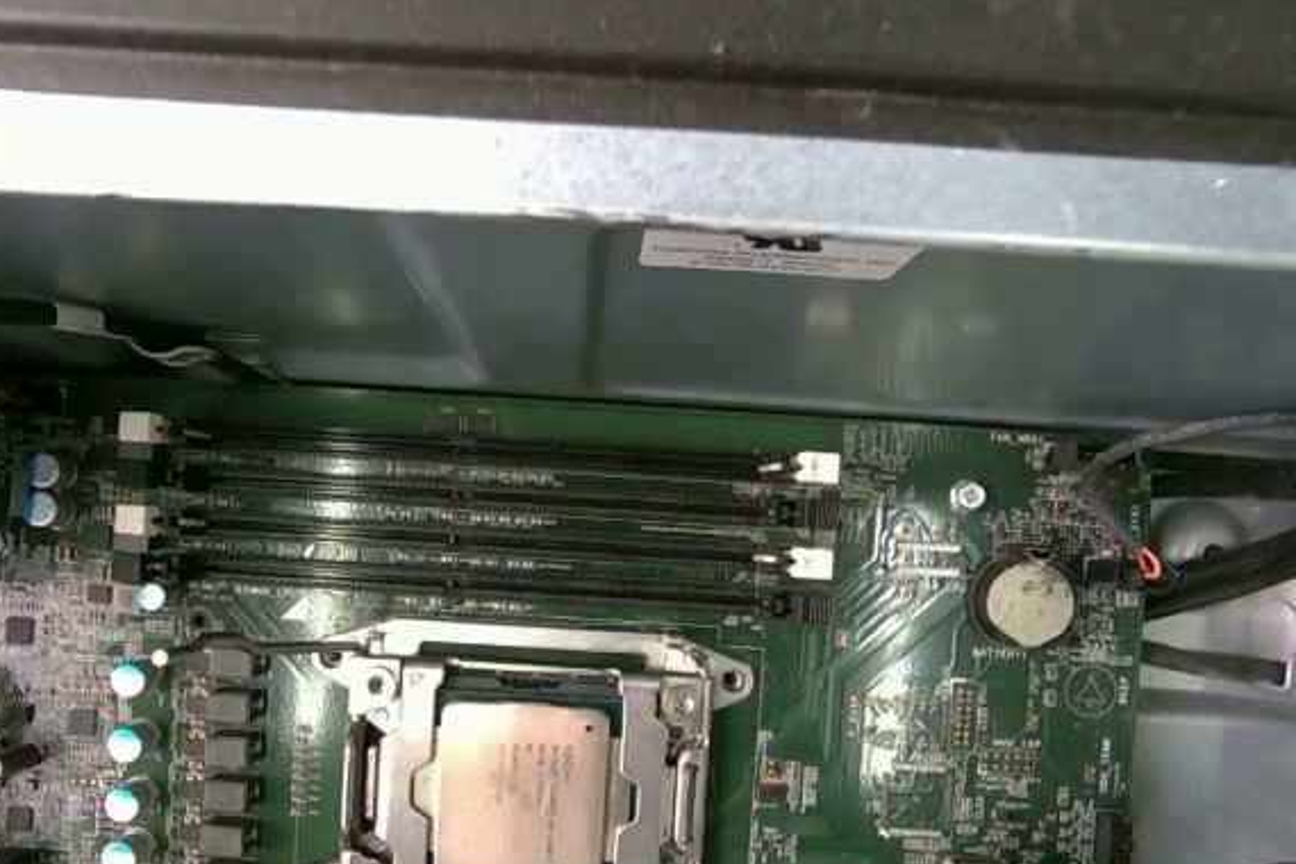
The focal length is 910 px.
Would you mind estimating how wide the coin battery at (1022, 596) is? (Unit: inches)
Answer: The coin battery at (1022, 596): about 0.9 in.
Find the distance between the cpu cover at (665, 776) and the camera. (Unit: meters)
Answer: Somewhere near 0.204 m.
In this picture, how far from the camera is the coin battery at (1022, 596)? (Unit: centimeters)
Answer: It's about 20.4 cm away.
